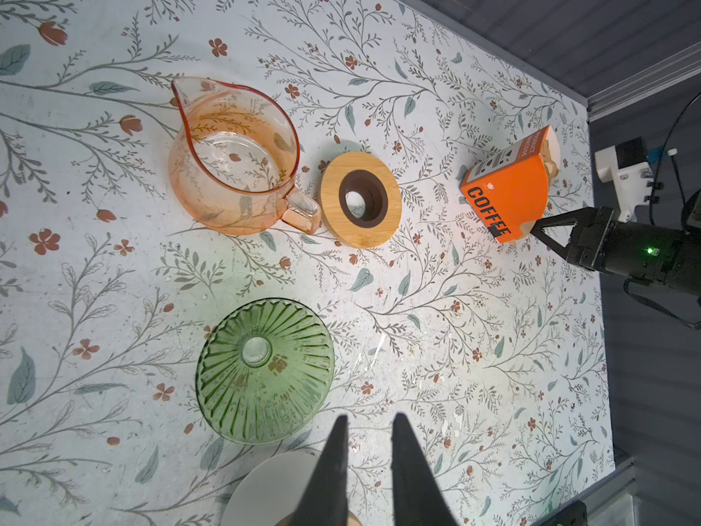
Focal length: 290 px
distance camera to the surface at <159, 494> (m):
0.25
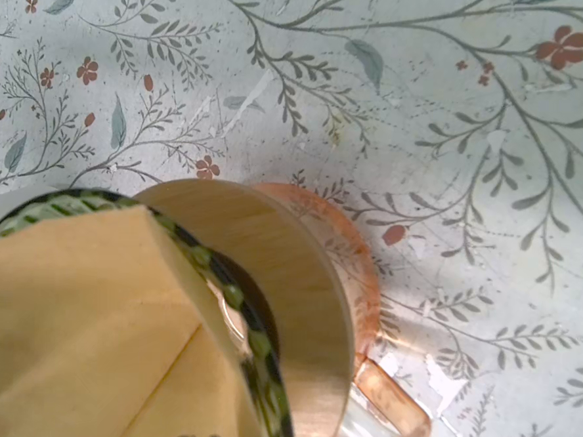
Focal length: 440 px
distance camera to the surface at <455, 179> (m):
0.21
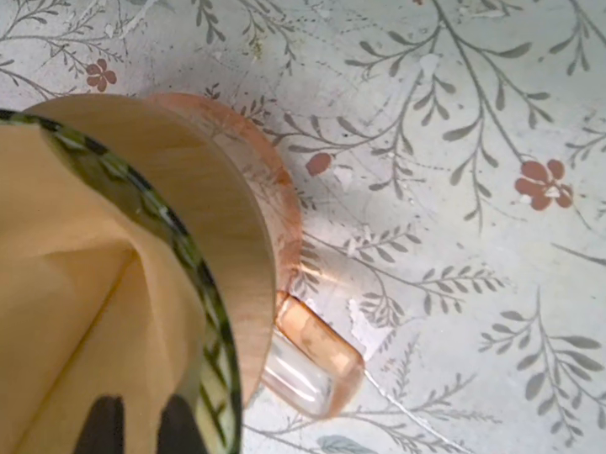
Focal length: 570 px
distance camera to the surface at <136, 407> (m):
0.14
